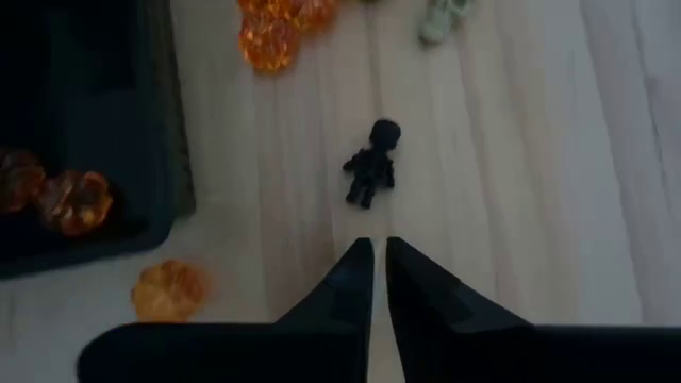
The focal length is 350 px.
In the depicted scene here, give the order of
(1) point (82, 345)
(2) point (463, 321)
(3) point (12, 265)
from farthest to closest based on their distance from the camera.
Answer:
1. (1) point (82, 345)
2. (3) point (12, 265)
3. (2) point (463, 321)

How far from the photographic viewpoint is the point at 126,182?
0.448 ft

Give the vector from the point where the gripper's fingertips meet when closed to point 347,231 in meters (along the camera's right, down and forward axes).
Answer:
(-0.009, -0.004, 0.028)

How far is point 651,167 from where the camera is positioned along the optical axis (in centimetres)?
14.3

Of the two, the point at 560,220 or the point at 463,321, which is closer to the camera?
the point at 463,321

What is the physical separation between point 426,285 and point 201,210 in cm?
9.9

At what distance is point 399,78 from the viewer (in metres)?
0.15

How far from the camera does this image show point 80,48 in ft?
0.47

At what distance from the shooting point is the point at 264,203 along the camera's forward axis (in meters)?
0.14

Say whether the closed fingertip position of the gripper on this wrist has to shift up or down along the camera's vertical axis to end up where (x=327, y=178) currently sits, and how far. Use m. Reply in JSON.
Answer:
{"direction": "up", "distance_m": 0.025}

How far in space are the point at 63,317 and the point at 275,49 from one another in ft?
0.44

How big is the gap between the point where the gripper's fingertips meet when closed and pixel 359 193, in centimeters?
3.0

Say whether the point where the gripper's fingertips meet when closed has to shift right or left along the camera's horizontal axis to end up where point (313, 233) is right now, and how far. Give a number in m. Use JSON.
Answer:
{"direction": "left", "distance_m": 0.022}

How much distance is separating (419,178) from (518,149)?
43 millimetres

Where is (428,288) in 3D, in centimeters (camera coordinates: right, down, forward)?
(1.7, 1.9, 7.1)

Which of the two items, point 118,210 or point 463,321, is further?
point 118,210

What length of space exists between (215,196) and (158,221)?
0.05 meters

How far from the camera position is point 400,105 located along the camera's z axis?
0.474 ft

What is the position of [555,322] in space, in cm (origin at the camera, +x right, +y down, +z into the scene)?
(8.3, 5.0, 13.4)

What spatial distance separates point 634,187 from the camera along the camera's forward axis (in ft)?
0.47

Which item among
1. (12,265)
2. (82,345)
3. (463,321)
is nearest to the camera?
(463,321)

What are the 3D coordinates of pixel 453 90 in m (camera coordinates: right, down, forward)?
(0.047, -0.043, 0.146)

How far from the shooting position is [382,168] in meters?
0.13

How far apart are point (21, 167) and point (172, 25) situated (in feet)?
0.27

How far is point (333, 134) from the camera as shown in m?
0.14

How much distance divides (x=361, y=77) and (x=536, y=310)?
4.62 inches
